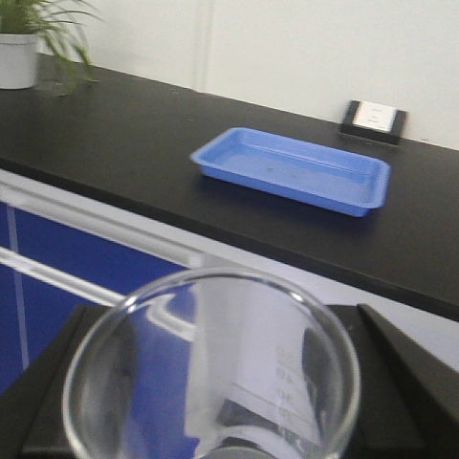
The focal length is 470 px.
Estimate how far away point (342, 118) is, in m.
1.283
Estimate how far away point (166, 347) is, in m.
0.116
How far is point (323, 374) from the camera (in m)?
0.100
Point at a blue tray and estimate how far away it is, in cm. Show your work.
Location: (339, 181)
Opposite edges: (203, 147), (385, 192)
Apparent span = sqrt((385 - 203)**2 + (192 - 147)**2) = 187 px
Real span ~ 33.0 cm
Depth = focal length * real span / apparent span = 470 * 33.0 / 187 = 82.9 cm
